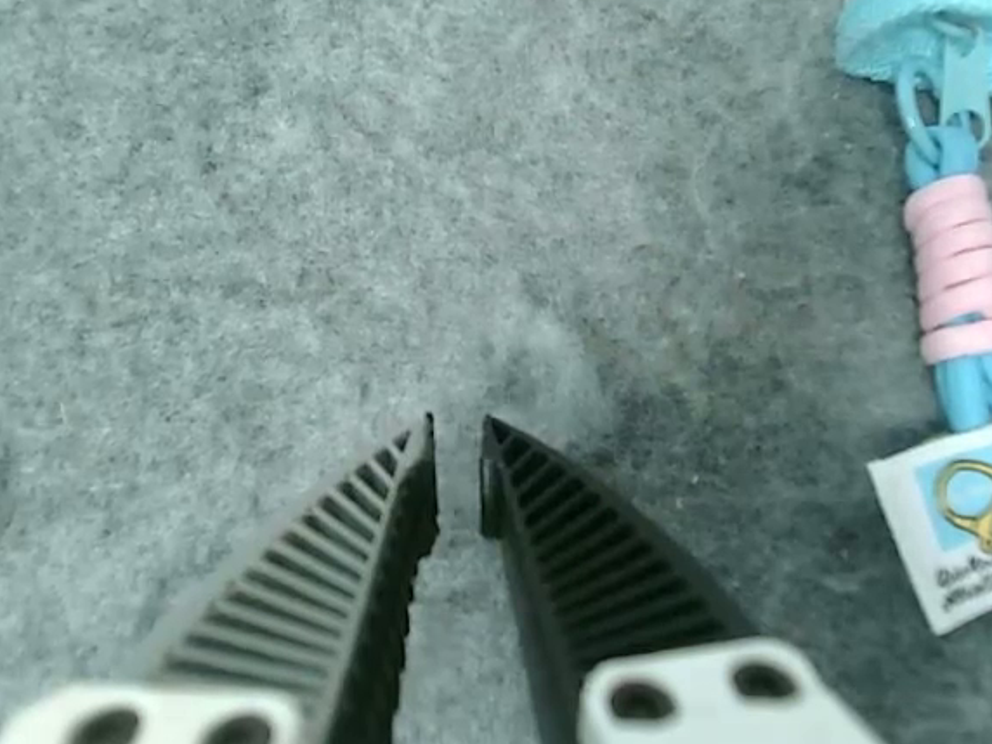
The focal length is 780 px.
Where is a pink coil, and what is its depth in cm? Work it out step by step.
Location: (965, 266)
Endpoints: (949, 177), (972, 354)
Span in the image = sqrt((972 - 949)**2 + (354 - 177)**2) = 178 px
Physical span ~ 3.0 cm
Depth = focal length * physical span / span in the image = 780 * 3.0 / 178 = 13.1 cm
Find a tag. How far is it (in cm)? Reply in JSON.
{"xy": [972, 543], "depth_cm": 12.5}
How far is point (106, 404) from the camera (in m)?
0.15
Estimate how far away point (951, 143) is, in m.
0.13
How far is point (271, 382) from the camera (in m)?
0.14
